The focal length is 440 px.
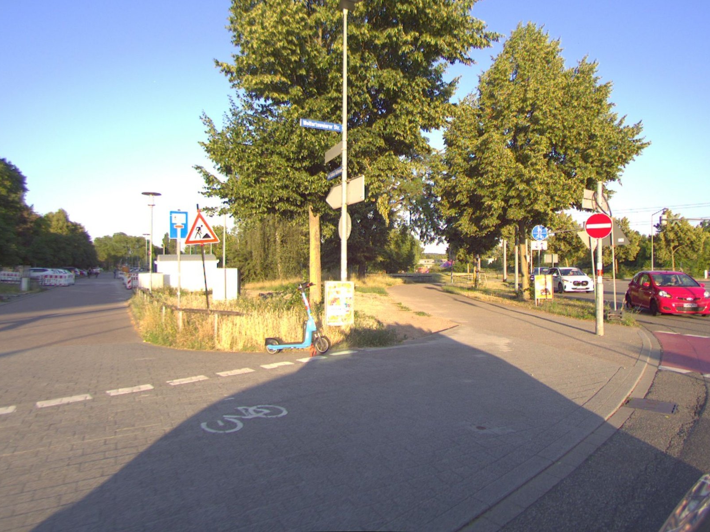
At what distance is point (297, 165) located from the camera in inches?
499

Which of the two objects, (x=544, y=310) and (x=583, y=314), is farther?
(x=544, y=310)

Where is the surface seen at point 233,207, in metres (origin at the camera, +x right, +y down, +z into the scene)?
(-3.24, -1.51, 11.74)

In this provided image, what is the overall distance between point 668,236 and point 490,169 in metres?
62.5

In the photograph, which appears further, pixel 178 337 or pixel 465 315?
pixel 465 315

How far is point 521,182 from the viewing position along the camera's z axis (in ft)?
53.1

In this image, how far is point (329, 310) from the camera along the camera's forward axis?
8984 mm

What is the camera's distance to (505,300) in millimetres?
18833

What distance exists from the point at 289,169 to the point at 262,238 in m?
22.9

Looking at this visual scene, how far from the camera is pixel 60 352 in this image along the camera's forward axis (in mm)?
8281

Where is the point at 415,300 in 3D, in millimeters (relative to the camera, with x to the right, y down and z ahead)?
(2593, 1404, 18850)

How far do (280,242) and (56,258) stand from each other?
152 feet

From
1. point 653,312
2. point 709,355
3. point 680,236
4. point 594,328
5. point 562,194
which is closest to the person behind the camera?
point 709,355

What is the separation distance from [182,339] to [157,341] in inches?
28.4

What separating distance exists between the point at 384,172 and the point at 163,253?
69.5 ft

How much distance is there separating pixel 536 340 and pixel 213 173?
8675mm

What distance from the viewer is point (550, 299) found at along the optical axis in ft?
63.3

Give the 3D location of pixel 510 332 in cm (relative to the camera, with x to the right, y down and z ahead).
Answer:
(361, 147, 1018)

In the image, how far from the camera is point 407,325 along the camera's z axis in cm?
1130

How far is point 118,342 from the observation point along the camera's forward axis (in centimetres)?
946

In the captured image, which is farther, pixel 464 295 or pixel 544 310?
pixel 464 295

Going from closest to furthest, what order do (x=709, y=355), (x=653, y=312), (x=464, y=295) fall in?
1. (x=709, y=355)
2. (x=653, y=312)
3. (x=464, y=295)

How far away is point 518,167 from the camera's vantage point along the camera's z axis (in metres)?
16.0
